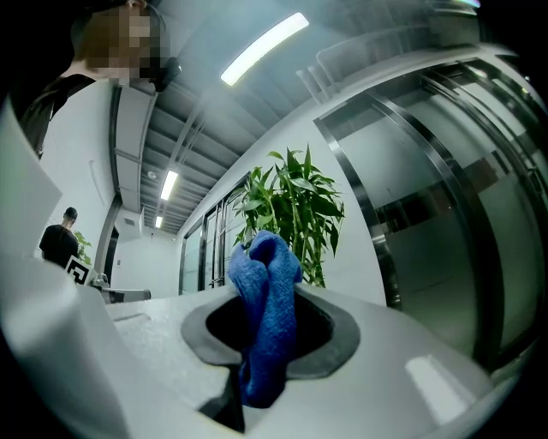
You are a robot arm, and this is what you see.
**Hey, which is nearer the camera, the spot at (157, 178) or the spot at (392, 195)?
1) the spot at (392, 195)
2) the spot at (157, 178)**
1

**Depth reading at the spot at (271, 125)?
1) 0.50 m
2) 0.98 m
3) 0.26 m
4) 1.92 m**
4

**Could you work out the distance between the spot at (259, 99) and the spot at (271, 125)?
1) 0.48 m
2) 0.23 m**
1

**How far away does the spot at (245, 293) sit from the point where this was shot?
1) 0.23 m
2) 0.07 m
3) 0.13 m
4) 0.04 m**
2

**Find the distance between the spot at (259, 99) and the camera.
1) 0.97 m
2) 1.50 m
3) 0.63 m**
2

**Give me the range from the camera to the spot at (176, 117).
1) 2.81 m
2) 1.46 m
3) 10.35 m
4) 5.39 m**
2

**What is the depth value of the spot at (205, 122)?
1) 1.69 m
2) 3.18 m
3) 0.47 m
4) 0.89 m**
1

